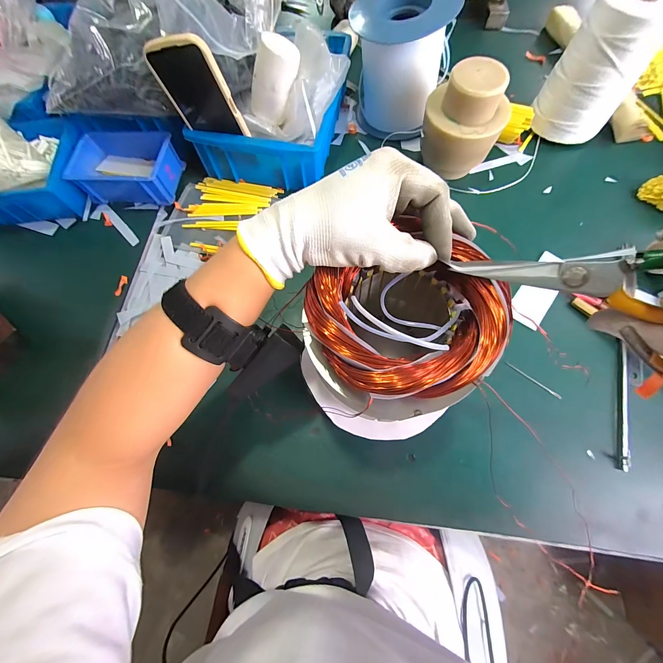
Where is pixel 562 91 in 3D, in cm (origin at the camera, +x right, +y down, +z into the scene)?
(34.6, -36.0, 43.8)

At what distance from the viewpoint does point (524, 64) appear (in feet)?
1.928

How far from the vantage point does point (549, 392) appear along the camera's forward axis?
361 mm

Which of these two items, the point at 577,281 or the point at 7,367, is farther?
the point at 7,367

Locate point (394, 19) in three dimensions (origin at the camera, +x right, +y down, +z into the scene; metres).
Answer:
(0.090, -0.447, 0.418)

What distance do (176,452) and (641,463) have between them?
21.07 inches

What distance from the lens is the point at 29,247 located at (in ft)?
1.472

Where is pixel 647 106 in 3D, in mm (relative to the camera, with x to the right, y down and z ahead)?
(552, -394, 511)

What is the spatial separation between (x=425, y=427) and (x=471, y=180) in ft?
1.310

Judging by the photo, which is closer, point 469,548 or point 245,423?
point 245,423

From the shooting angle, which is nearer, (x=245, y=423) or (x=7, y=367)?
(x=245, y=423)

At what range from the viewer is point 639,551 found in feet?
1.004

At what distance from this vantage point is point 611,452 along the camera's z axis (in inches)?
13.23

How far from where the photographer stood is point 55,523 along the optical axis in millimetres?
164

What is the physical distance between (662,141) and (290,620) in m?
0.833

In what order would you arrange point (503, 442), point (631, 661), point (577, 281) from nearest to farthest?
point (577, 281)
point (503, 442)
point (631, 661)

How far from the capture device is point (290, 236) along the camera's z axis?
19.3 cm

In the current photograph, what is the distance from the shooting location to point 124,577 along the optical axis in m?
0.176

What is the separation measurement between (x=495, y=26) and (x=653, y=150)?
40.8cm

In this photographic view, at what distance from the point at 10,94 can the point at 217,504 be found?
1119 millimetres

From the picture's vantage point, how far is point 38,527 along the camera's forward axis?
162 mm

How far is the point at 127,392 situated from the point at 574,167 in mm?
678

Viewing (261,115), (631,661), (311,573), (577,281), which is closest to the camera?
(577,281)
